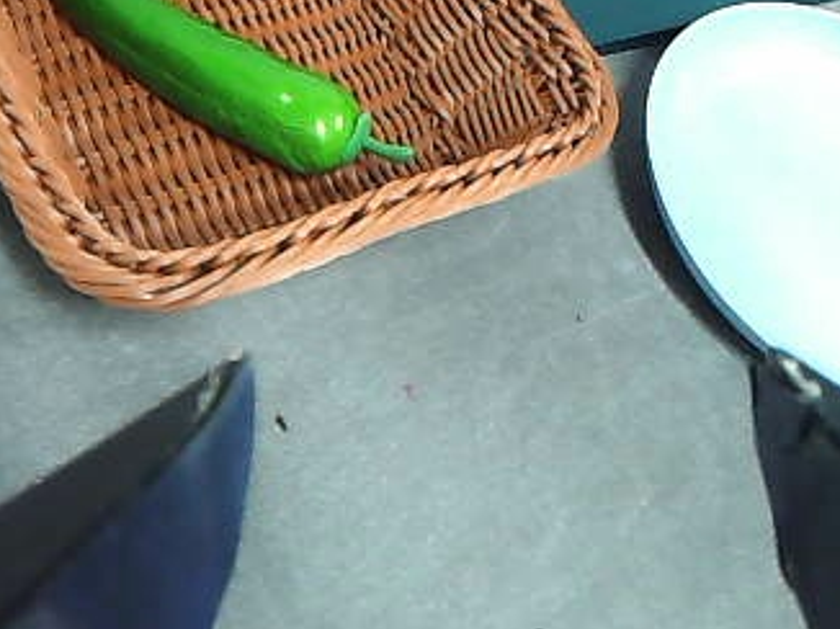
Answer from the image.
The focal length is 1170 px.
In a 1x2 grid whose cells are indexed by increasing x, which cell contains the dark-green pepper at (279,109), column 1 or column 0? column 0
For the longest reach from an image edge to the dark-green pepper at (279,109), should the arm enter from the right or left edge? right
